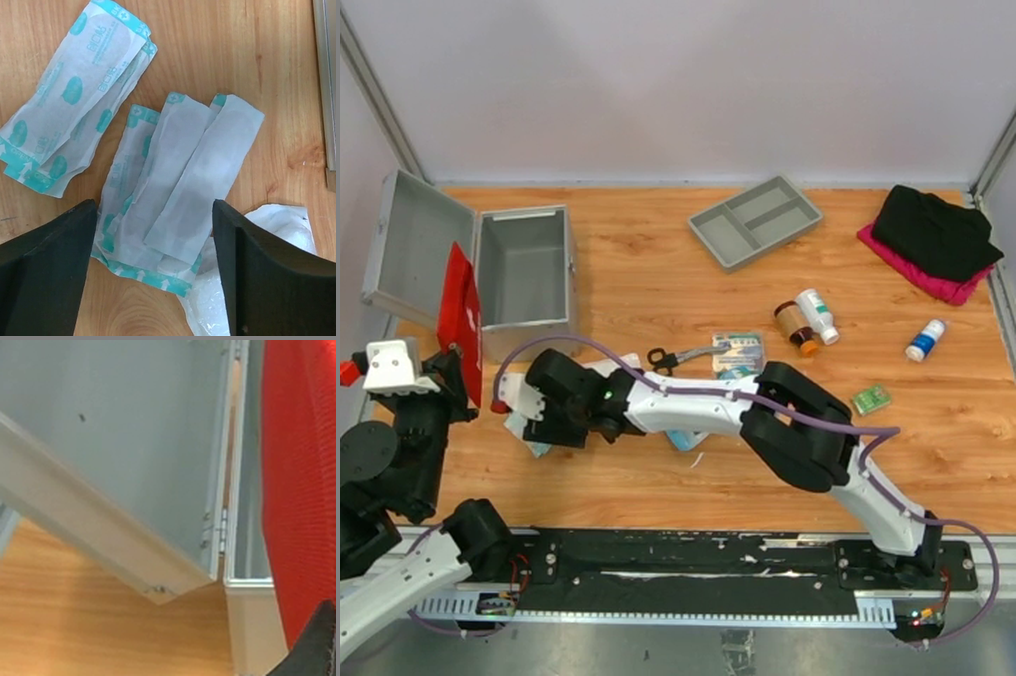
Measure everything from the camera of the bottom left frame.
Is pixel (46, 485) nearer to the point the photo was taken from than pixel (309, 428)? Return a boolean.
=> false
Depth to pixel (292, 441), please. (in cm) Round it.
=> 16 cm
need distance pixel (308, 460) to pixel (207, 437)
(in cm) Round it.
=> 31 cm
